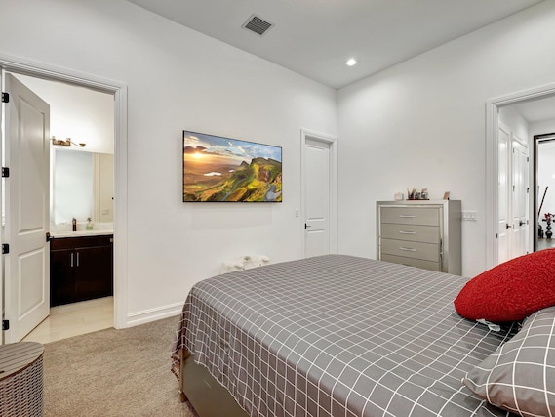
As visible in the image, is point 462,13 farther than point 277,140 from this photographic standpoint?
No

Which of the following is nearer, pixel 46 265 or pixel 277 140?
pixel 46 265

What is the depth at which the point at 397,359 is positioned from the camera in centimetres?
82

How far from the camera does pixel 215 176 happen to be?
319 cm

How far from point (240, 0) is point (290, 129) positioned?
1649 millimetres

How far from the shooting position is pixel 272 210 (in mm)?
3763

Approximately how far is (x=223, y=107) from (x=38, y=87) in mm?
2252

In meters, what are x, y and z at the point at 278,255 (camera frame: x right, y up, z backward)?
(0.02, -0.66, -3.81)

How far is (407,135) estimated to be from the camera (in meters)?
3.56

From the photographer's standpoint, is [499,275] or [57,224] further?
[57,224]

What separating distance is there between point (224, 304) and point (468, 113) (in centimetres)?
331

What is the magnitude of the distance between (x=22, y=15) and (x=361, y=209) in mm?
4104

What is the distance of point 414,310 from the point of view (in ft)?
4.06

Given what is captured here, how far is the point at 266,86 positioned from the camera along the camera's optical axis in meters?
3.68

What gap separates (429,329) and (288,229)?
2910 mm

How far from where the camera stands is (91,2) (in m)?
2.49

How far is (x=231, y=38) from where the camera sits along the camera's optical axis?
3.20m

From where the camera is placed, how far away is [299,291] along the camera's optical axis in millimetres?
1499

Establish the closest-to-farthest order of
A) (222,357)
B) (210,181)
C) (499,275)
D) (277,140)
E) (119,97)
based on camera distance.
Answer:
1. (499,275)
2. (222,357)
3. (119,97)
4. (210,181)
5. (277,140)

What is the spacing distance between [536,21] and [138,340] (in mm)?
4724

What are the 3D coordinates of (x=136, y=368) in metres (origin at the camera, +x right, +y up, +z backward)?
(-1.03, -1.17, -2.03)

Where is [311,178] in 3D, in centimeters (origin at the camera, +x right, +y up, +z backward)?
(55, 48, -431)

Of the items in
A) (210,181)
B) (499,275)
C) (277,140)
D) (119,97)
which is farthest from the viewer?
(277,140)
